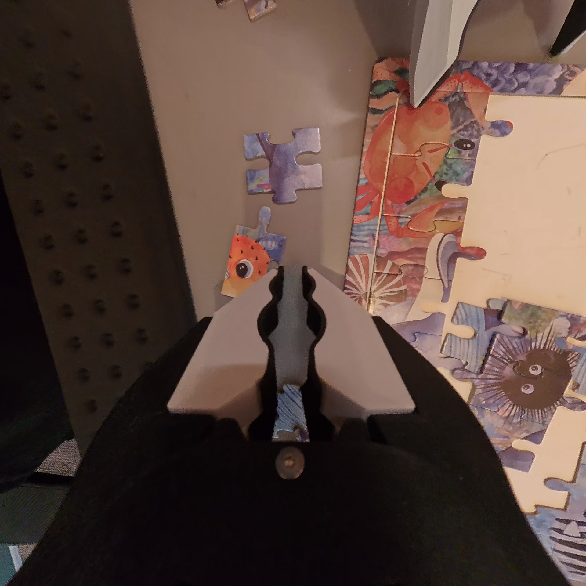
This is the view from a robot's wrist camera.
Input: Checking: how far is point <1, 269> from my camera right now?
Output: Roughly 15.1 cm.
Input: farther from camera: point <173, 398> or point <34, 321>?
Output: Point <34, 321> is more distant.
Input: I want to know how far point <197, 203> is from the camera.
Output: I'd say 15.9 cm.
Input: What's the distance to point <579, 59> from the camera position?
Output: Approximately 12.8 cm.
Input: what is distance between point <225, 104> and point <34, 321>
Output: About 19.3 cm apart.
